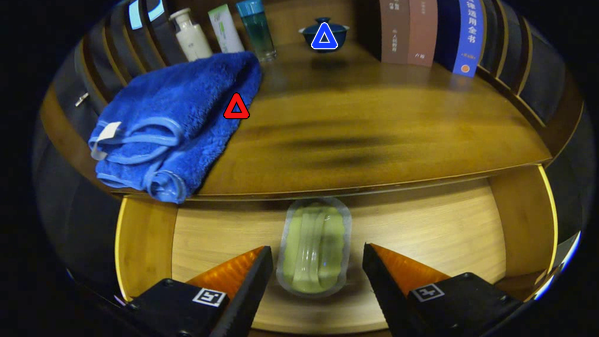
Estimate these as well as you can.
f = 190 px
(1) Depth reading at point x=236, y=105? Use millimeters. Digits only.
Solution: 171
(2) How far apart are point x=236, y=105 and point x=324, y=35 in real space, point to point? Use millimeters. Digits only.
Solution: 174
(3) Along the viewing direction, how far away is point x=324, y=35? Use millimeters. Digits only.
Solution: 208
